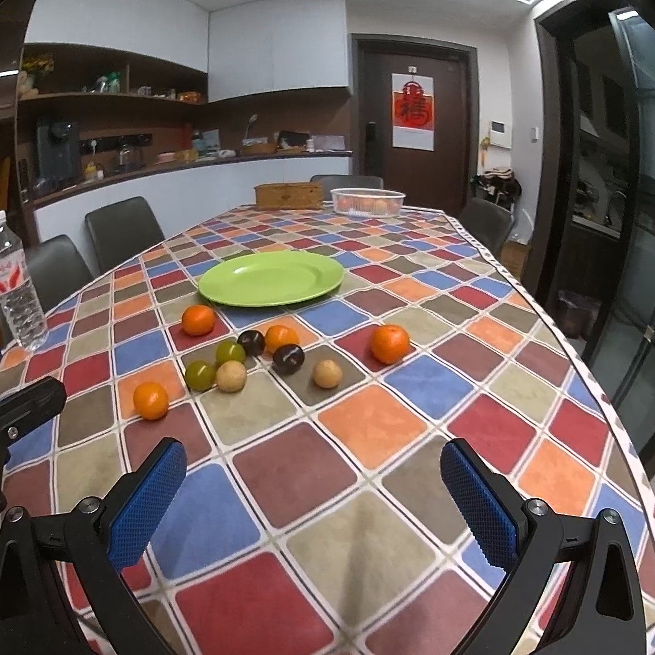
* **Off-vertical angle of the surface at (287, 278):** 87°
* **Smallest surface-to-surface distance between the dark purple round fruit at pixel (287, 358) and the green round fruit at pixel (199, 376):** 2.2 in
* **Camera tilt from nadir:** 59°
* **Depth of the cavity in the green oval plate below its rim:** 0.6 in
